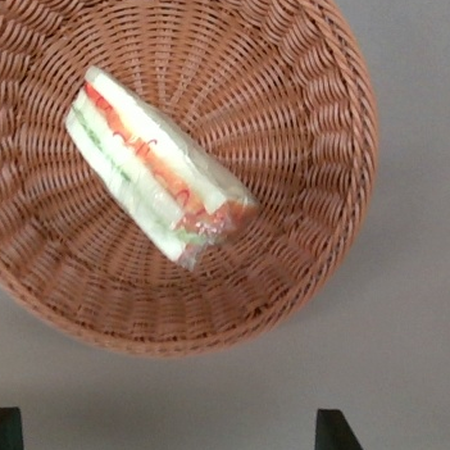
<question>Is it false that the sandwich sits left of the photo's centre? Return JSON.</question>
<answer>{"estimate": "no"}</answer>
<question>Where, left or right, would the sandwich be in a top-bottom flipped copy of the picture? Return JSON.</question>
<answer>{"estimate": "left"}</answer>
